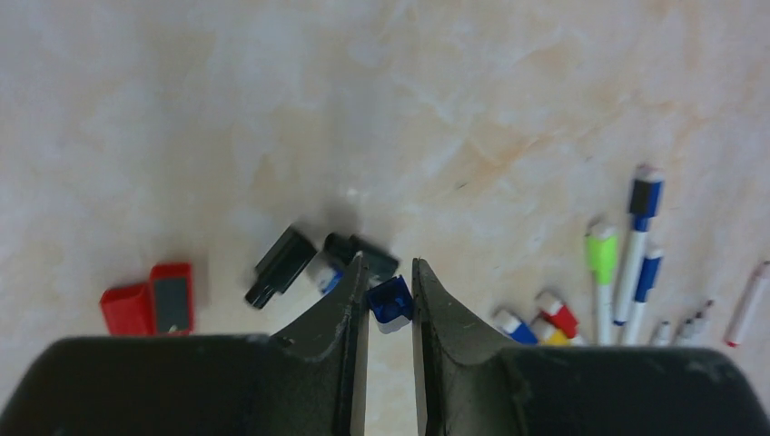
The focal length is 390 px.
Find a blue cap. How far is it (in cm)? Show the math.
Pixel: (391, 304)
Opposite edges: (381, 283), (398, 316)
Apparent size = sqrt((398 - 381)^2 + (316 - 283)^2) = 37 px
Actual size ≈ 1.3 cm
Distance = focal length * actual size / apparent size = 390 * 1.3 / 37 = 13.7 cm
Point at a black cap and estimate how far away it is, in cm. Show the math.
Pixel: (290, 254)
Opposite edges: (249, 304), (304, 237)
Apparent size = sqrt((304 - 249)^2 + (304 - 237)^2) = 87 px
Actual size ≈ 3.4 cm
Distance = focal length * actual size / apparent size = 390 * 3.4 / 87 = 15.2 cm
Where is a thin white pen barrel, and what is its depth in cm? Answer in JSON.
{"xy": [637, 236], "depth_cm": 25.0}
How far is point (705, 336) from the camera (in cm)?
34.5
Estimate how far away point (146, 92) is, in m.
0.13
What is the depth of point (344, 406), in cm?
8.2
